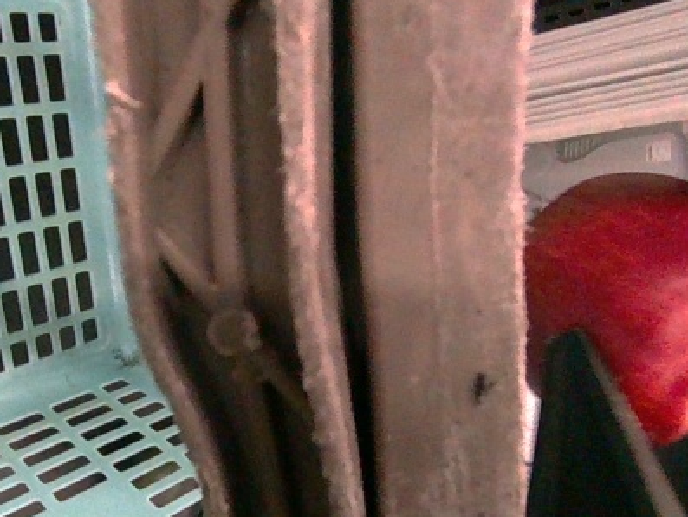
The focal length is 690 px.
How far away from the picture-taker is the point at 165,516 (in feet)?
0.867

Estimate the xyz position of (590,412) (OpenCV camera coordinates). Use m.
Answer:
(0.061, 0.038, 0.176)

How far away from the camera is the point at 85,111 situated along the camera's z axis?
0.325m

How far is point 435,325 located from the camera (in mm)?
74

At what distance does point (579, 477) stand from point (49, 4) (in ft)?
0.924

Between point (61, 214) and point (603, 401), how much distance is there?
0.256 m

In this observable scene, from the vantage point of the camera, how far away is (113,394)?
0.337 m

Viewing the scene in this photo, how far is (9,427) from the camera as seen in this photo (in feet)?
1.028

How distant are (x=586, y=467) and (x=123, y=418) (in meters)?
0.224

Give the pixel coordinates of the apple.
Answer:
(654, 285)

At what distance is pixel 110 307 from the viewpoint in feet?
1.154

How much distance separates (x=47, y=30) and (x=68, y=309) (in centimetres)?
13.2

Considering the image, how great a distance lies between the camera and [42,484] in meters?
0.279

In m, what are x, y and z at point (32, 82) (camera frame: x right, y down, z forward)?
(-0.140, -0.080, 0.304)

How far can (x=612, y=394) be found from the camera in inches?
6.90
